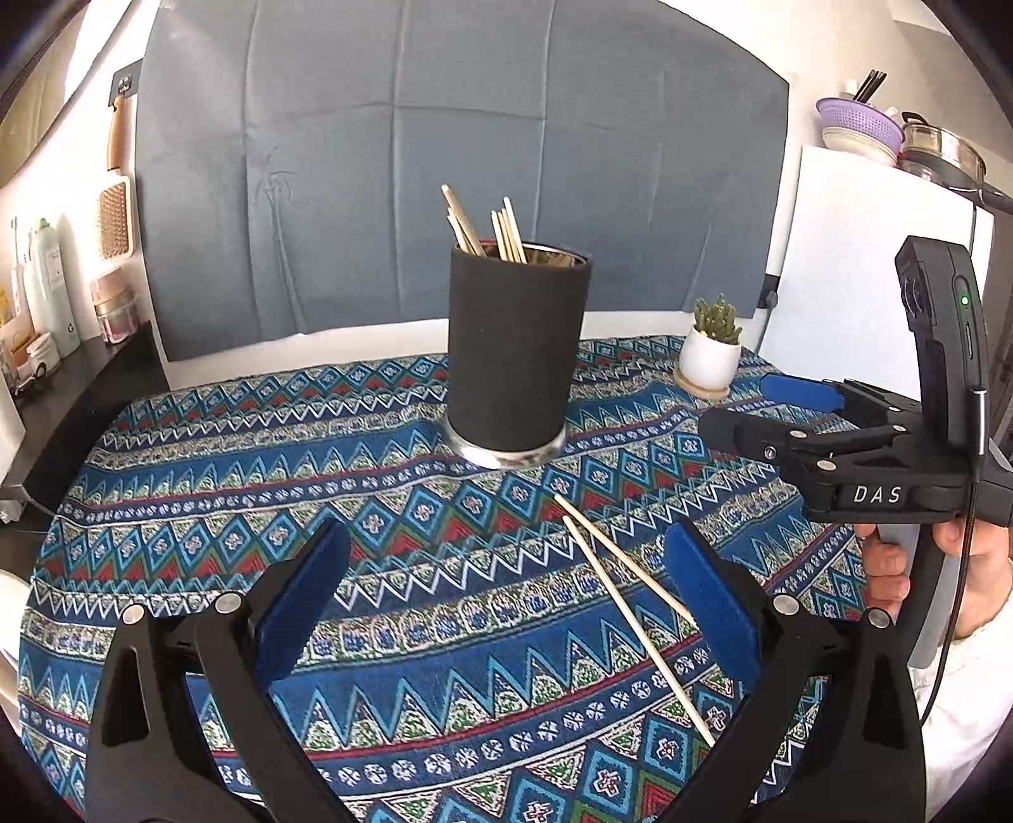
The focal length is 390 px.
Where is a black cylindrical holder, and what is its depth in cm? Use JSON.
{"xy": [516, 354], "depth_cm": 26.7}
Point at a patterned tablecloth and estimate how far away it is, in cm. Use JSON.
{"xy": [253, 455], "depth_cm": 29.0}
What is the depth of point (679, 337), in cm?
57.4
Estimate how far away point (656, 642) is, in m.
0.189
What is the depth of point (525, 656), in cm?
18.3
